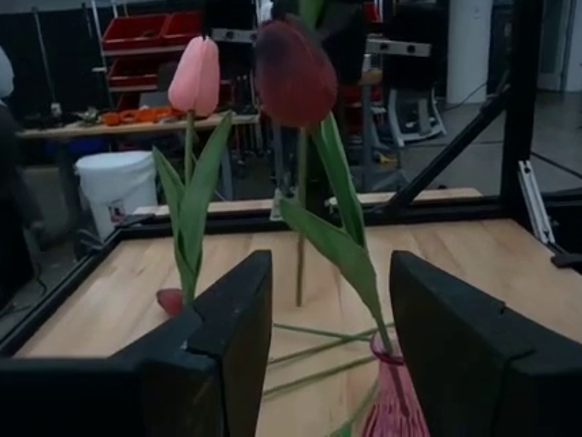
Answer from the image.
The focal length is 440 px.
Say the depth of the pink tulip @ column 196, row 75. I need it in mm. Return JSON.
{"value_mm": 250}
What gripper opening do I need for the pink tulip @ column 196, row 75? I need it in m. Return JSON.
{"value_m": 0.026}
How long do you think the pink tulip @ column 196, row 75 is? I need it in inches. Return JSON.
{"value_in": 1.7}
